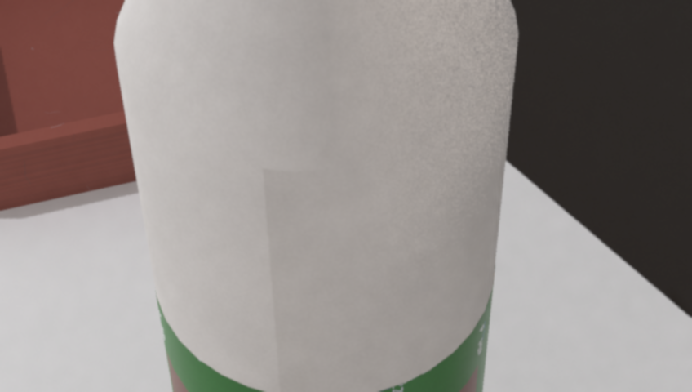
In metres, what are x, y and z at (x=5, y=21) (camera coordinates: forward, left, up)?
(0.669, 0.162, 0.083)

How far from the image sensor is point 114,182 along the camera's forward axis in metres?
0.60

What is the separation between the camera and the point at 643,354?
0.53 m

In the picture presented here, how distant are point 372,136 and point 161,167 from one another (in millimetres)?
50

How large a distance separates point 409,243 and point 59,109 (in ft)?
1.18

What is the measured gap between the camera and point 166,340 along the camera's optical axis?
0.36 metres

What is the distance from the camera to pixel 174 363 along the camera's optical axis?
0.36 metres

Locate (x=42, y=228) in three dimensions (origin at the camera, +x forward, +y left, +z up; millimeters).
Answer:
(582, 125, -13)

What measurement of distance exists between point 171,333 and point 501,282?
233mm

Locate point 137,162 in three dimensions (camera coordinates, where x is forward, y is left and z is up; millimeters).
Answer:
(314, 46, 8)

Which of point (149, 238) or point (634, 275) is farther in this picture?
point (634, 275)

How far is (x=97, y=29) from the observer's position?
2.178 feet

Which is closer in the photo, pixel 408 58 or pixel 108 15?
pixel 408 58

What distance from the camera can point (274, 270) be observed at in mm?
302

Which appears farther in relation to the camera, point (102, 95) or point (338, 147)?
point (102, 95)

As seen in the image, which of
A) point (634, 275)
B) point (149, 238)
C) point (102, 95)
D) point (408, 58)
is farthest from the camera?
point (102, 95)

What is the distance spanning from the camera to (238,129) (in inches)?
10.94

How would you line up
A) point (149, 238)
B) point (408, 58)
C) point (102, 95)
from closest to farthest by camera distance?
point (408, 58) → point (149, 238) → point (102, 95)

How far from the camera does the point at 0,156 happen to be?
0.57m

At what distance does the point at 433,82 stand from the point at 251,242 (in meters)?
0.05

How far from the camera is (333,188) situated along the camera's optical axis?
28.2 cm

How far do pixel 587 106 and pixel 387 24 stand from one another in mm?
721

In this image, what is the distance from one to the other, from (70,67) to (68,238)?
0.338 feet
